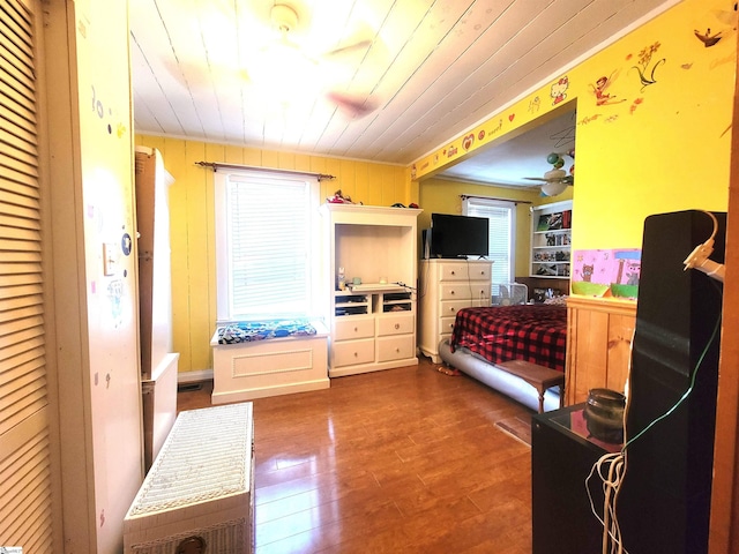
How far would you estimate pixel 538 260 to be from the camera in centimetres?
471

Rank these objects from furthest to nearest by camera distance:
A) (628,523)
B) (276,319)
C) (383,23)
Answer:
(276,319), (383,23), (628,523)

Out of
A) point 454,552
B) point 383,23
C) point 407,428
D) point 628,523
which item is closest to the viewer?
point 628,523

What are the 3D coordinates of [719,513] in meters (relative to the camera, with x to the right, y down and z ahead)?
(0.56, 0.37, 0.47)

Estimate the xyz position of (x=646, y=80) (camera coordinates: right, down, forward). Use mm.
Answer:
(1298, -924, 1395)

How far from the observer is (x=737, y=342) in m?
0.45

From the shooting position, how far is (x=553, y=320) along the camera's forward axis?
8.78 feet

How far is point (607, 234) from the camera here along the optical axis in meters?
1.55

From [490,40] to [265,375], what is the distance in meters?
2.94

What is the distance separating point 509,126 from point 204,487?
2.73 meters

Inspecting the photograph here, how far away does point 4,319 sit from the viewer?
634 mm

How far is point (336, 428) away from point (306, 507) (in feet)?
2.31

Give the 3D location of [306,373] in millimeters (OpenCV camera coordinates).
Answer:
(-605, 927, 2857)

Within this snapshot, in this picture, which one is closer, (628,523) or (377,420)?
(628,523)

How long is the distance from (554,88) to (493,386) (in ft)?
7.60

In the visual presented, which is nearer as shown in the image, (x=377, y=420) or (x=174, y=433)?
(x=174, y=433)

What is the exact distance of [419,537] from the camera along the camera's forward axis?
1.30 meters

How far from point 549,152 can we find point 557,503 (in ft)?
11.0

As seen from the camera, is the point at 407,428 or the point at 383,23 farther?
the point at 407,428

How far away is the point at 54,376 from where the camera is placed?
778mm

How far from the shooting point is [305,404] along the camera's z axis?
2.56 meters

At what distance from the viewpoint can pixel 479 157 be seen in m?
3.42

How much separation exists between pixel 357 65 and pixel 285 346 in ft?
7.55
